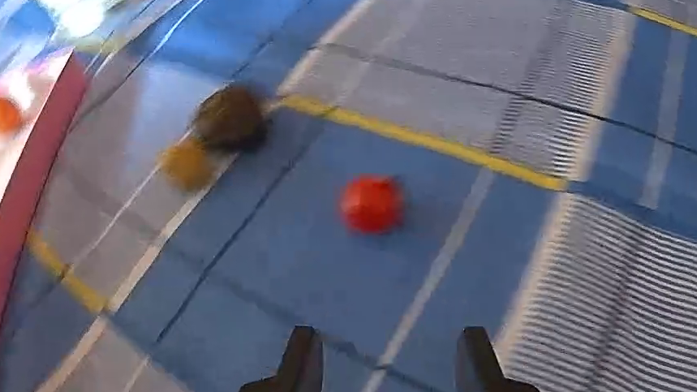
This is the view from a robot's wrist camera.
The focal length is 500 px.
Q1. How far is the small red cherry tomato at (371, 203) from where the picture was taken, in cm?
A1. 21.1 cm

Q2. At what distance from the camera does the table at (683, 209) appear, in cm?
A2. 20.1 cm

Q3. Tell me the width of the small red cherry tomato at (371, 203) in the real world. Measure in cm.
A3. 2.8 cm

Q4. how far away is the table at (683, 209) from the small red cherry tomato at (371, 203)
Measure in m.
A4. 0.143 m

